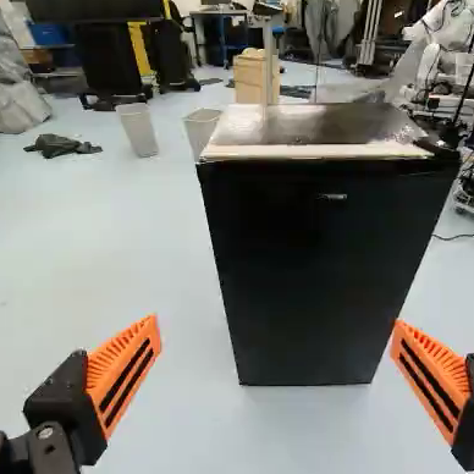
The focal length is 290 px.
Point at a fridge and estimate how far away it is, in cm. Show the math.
Pixel: (310, 275)
Opposite edges: (211, 244), (428, 244)
Span in pixels = 428 - 211 = 217 px
Physical span ≈ 46.6 cm
Depth = focal length * physical span / span in pixels = 290 * 46.6 / 217 = 62.3 cm
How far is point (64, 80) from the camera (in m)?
5.049
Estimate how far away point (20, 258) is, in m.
1.569
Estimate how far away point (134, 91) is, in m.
4.028
